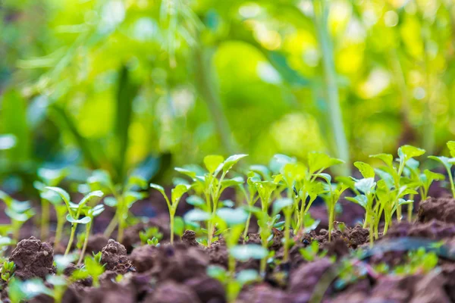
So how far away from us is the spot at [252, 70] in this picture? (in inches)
42.9 inches
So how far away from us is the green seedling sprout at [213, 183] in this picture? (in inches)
18.8 inches
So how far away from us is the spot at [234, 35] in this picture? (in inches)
34.7 inches
